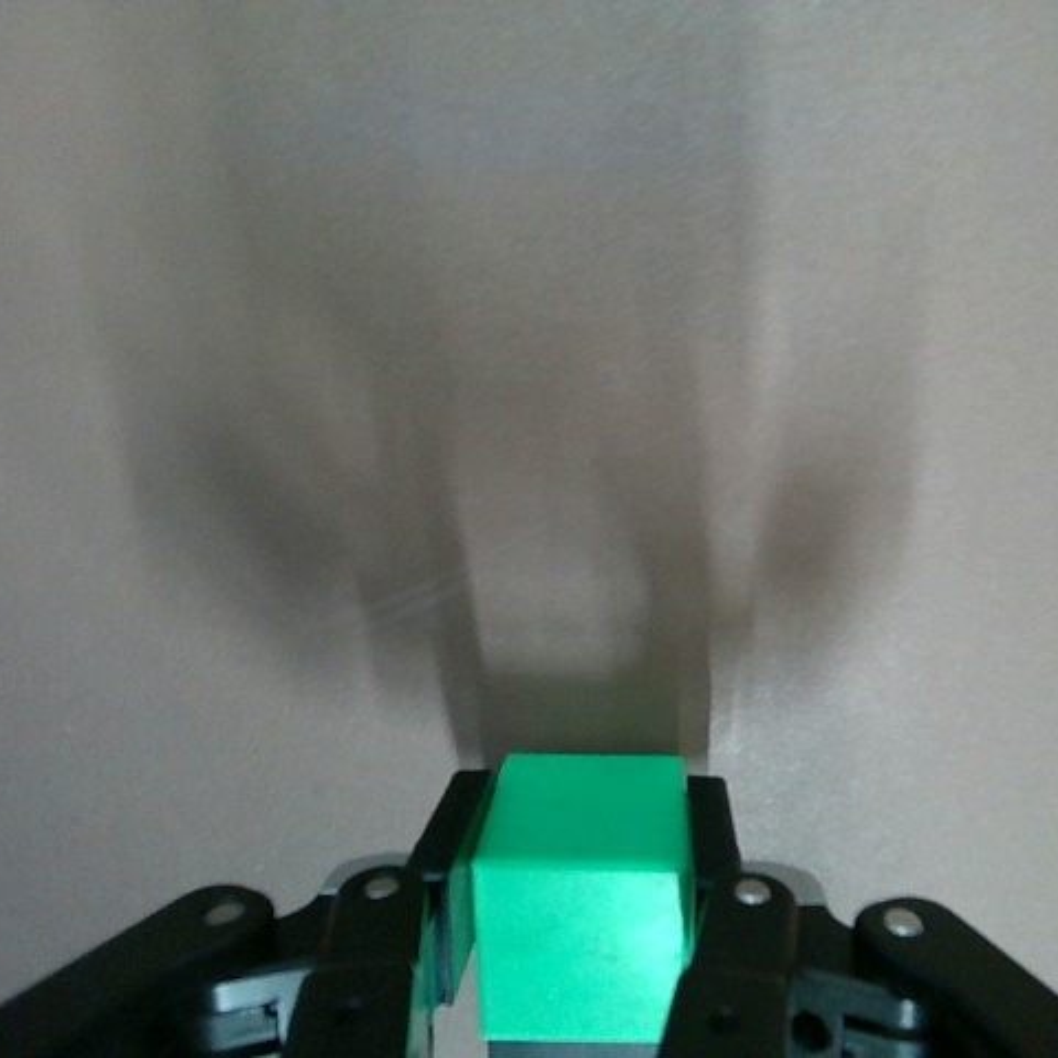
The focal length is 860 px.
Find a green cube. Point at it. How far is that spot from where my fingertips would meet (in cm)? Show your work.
Where the fingertips would meet: pixel (588, 861), depth ≈ 16.4 cm
Green cube: pixel (583, 860), depth ≈ 12.3 cm
Ahead = object depth − fingertip depth = 12.3 − 16.4 = -4.1 cm
Right of the fingertips ≈ 0.2 cm
Down from the fingertips ≈ -1.6 cm
Distance = √(ahead² + right² + down²) = √((-4.1)² + 0.2² + (-1.6)²) = 4.4 cm
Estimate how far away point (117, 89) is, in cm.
13.9
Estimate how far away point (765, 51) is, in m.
0.14
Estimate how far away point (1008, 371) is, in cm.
14.8
